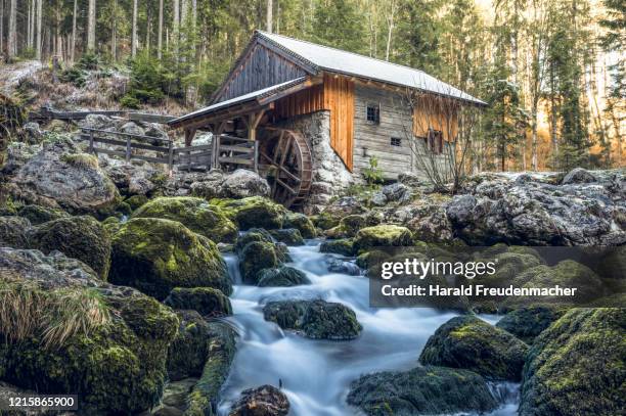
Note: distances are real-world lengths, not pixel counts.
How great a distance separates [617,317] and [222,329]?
11.9ft

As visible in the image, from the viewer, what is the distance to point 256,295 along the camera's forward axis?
738 cm

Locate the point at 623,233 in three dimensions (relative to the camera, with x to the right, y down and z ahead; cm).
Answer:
(589, 49, 975)

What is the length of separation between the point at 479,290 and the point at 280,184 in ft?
40.9

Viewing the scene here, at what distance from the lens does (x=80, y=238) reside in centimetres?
578

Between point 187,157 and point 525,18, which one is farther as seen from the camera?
point 525,18

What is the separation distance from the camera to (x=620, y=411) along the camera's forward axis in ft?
11.4

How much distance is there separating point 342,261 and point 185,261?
146 inches

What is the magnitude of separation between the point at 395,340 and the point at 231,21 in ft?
120

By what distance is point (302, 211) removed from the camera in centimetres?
1878

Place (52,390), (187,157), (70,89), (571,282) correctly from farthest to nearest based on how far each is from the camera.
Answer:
(70,89) → (187,157) → (571,282) → (52,390)

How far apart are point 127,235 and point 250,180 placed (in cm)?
851

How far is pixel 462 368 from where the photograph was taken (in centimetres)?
490

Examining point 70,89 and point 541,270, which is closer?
point 541,270

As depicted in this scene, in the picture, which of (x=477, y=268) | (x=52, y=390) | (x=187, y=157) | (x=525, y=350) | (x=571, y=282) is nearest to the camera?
(x=52, y=390)

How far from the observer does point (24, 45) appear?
4659cm

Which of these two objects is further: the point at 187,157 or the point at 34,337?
the point at 187,157

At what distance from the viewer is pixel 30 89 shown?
28.4m

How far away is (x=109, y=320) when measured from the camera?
12.7ft

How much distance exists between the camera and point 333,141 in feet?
61.8

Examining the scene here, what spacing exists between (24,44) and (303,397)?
173ft

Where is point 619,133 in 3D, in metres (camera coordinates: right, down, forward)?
(20.99, -5.12, 35.22)

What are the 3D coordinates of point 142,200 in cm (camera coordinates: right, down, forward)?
(-457, -19, 1380)
